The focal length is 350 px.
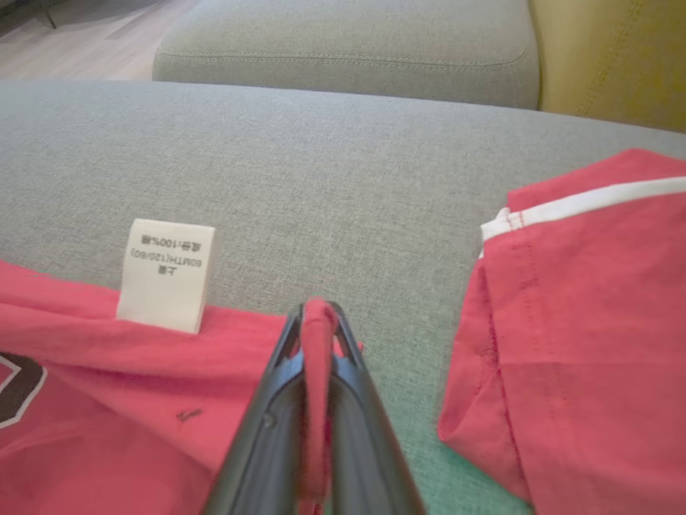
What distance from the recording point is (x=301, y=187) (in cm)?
21.9

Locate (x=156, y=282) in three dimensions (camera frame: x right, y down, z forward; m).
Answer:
(-0.056, 0.007, 0.101)

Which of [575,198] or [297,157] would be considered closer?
[575,198]

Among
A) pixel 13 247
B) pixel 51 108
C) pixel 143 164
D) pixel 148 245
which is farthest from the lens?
pixel 51 108

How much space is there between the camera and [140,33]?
1.55 meters

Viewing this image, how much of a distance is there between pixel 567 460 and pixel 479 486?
0.099 feet

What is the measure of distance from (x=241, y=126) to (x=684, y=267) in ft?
0.88

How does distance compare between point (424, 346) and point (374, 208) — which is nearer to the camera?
point (424, 346)

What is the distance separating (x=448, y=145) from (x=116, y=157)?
0.24m

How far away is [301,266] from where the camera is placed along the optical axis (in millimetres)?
179

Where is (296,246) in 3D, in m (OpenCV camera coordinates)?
(-0.025, -0.006, 0.188)

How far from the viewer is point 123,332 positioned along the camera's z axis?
10.1 centimetres

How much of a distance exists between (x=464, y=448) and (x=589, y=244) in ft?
0.30

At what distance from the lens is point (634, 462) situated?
100 mm

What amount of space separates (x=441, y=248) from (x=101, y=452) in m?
0.17

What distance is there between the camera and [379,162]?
0.24 meters

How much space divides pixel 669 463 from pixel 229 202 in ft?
0.72

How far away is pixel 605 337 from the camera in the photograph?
0.12 m

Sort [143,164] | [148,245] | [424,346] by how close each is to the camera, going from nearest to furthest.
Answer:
[148,245], [424,346], [143,164]

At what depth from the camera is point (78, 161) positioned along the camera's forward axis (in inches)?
9.91

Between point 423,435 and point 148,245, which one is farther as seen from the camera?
point 423,435

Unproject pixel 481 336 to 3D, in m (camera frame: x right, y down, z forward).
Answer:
(0.057, 0.033, 0.149)

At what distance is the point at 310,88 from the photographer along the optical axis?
480 mm
